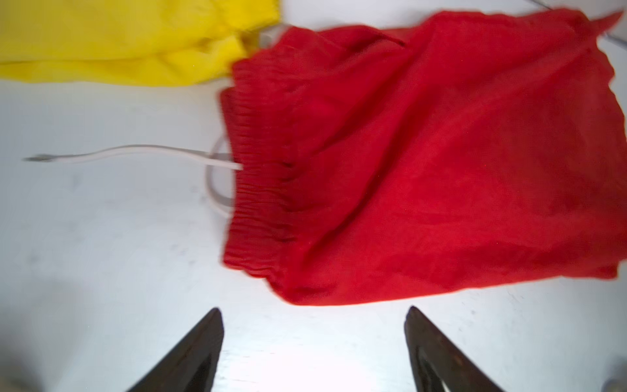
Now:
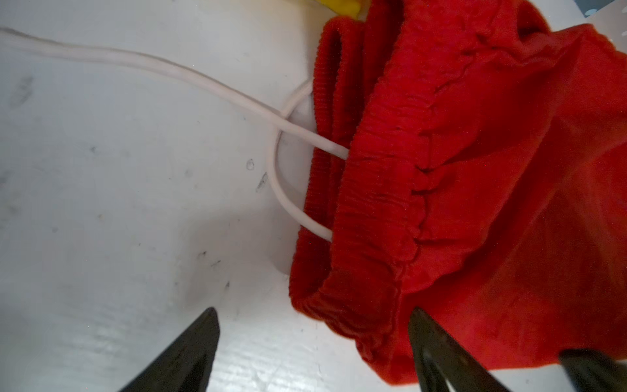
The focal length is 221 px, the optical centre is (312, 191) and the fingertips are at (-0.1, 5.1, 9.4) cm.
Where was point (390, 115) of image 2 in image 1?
[253, 140]
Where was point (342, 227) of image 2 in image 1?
[236, 212]
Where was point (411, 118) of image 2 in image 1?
[269, 137]
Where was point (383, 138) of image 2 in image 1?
[255, 153]
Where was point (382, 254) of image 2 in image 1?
[261, 222]
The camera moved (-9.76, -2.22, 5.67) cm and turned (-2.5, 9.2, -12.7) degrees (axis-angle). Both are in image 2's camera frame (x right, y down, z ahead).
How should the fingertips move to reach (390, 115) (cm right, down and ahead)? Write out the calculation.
Match in image 1: (253, 140)
Lens distortion: small
With the camera's turn undone = (253, 140) rotated by (2.5, -9.2, 12.7) degrees = (227, 110)
Shift in x = 227 - 390 = -163 px
Pixels from centre = 227 - 312 = -85 px
Depth = (focal length * move right - pixels from centre * move ahead) / shift = (221 * (-9.76) - (-85) * 5.67) / (-163) = (-2156.96 - (-481.95)) / (-163) = -1675.01 / (-163) = 10.3 cm
Right of the camera ~ 3.7 cm
Down from the camera ~ -3.3 cm
From the fingertips = (right, down, depth) - fingertips = (3.7, -3.3, 10.3) - (-0.1, 5.1, 9.4) = (3.8, -8.4, 0.9) cm
If I closed now, would that point be between the fingertips? no
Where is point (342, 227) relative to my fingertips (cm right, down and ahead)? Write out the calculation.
Match in image 1: (236, 212)
Lens distortion: small
With the camera's turn undone = (236, 212) rotated by (2.5, -9.2, 12.7) degrees = (192, 181)
Shift in x = 192 - 342 = -150 px
Pixels from centre = 192 - 312 = -120 px
Depth = (focal length * move right - pixels from centre * move ahead) / shift = (221 * (-9.76) - (-120) * 5.67) / (-150) = (-2156.96 - (-680.4)) / (-150) = -1476.56 / (-150) = 9.8 cm
Right of the camera = (x - centre x) * depth / focal length = (342 - 312) * 9.8 / 221 = 1.3 cm
Down from the camera = (y - centre y) * depth / focal length = (227 - 191) * 9.8 / 221 = 1.6 cm
From the fingertips = (right, down, depth) - fingertips = (1.3, 1.6, 9.8) - (-0.1, 5.1, 9.4) = (1.4, -3.5, 0.4) cm
If I closed now, would that point be between the fingertips? no
